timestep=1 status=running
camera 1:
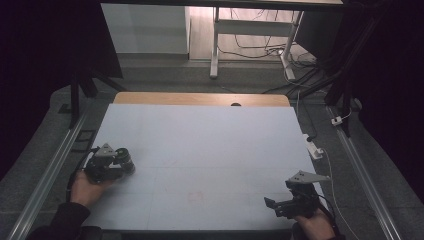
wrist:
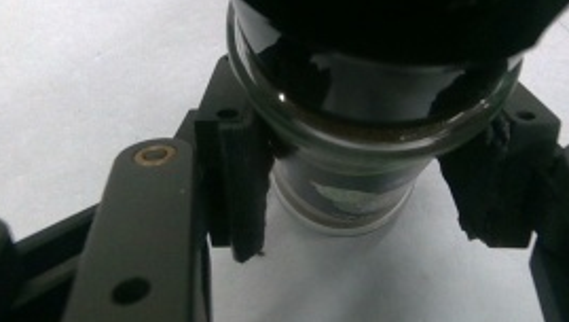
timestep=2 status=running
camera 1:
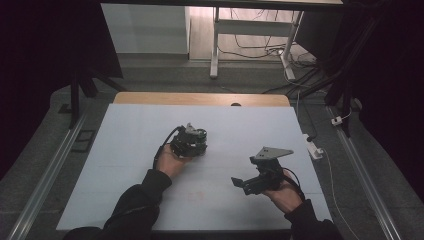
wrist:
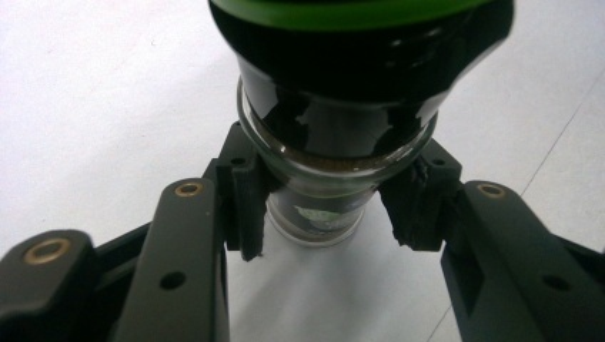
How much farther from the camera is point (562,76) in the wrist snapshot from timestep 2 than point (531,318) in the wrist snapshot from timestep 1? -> 1.8in
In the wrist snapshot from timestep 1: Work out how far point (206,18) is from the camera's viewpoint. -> about 6.3in
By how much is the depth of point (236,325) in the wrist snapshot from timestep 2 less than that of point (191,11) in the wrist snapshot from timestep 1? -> 1.7in
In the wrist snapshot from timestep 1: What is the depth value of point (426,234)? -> about 5.1in
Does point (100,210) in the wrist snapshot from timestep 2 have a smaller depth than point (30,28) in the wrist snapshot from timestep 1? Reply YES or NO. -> YES
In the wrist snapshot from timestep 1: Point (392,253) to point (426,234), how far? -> about 0.4in
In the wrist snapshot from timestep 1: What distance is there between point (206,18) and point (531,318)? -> about 5.4in
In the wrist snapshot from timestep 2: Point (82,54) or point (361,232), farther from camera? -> point (82,54)
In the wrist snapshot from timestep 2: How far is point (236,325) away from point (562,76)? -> about 8.1in
